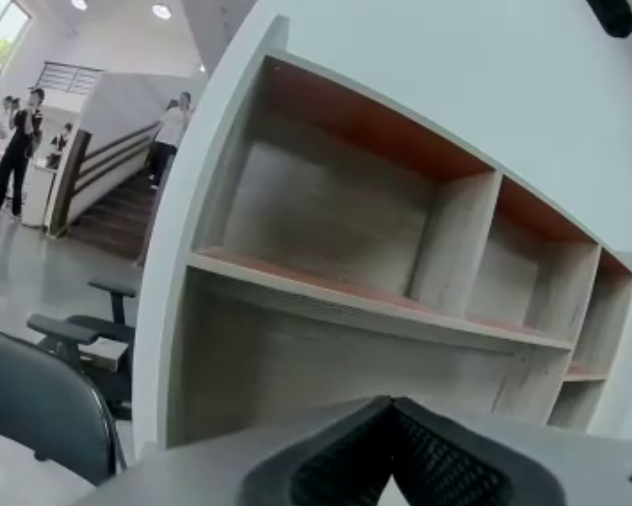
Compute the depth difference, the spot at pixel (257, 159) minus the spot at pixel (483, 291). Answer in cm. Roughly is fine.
-6 cm

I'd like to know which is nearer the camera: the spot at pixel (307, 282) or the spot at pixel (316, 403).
The spot at pixel (307, 282)

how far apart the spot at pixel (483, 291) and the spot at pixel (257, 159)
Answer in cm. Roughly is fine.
45 cm

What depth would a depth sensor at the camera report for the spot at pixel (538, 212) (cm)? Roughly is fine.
35 cm

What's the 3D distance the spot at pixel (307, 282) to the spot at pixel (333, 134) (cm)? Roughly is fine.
23 cm

